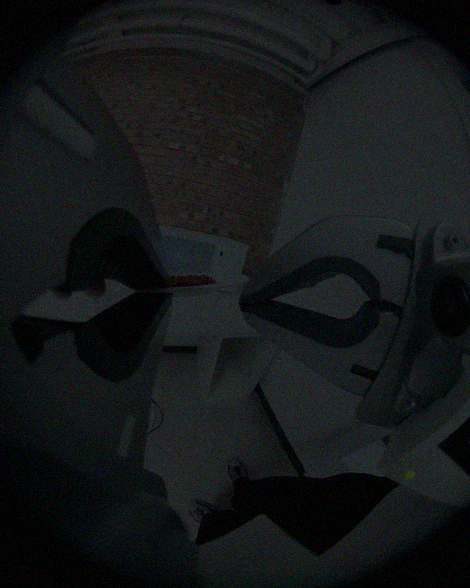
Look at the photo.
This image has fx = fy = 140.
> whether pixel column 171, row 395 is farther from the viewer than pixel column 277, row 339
yes
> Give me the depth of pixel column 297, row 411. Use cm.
Its depth is about 57.7 cm.
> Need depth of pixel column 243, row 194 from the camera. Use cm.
Close to 77.6 cm.
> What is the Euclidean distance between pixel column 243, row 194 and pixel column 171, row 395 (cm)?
Looks like 139.7 cm.
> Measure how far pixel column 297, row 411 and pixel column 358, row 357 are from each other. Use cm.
85.8 cm
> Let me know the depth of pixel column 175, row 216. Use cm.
It's roughly 72.0 cm from the lens.
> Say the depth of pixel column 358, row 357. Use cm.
Somewhere near 4.2 cm.
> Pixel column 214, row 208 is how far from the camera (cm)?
76.7 cm.
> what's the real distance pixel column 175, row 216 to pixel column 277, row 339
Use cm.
They're about 89.2 cm apart.
